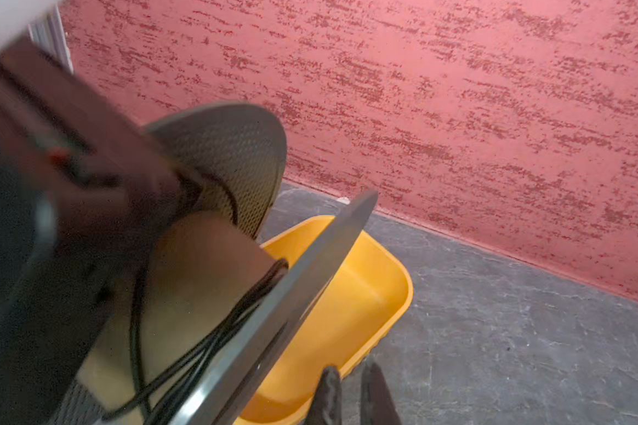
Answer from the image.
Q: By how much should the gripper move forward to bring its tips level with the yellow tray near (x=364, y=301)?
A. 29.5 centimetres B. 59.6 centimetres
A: A
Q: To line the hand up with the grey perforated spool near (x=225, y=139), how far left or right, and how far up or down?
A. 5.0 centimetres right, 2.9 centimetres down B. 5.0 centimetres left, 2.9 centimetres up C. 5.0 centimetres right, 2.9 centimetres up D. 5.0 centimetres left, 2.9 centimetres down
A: B
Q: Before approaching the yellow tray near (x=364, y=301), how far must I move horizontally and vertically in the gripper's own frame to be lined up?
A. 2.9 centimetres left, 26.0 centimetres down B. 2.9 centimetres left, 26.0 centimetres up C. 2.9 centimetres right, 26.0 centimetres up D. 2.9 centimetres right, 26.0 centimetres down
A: D
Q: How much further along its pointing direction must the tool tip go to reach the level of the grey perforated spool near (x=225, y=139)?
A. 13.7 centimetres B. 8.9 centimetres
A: B
